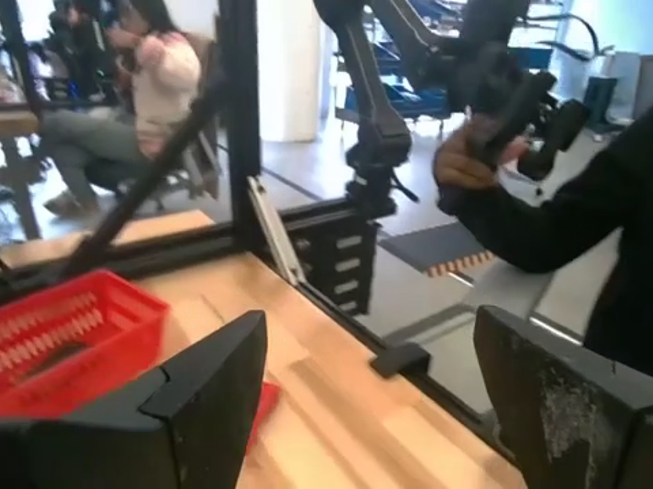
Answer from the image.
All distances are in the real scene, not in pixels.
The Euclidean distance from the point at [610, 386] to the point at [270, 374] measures 36.3 cm.
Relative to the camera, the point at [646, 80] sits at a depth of 273.9 cm.
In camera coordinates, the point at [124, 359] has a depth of 37.5 cm.
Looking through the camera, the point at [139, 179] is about 51.0 cm away.
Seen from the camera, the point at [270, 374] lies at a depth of 40.2 cm.
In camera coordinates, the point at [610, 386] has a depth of 6.5 cm.
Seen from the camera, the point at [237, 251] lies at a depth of 61.7 cm.
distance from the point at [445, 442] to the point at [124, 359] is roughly 27.3 cm
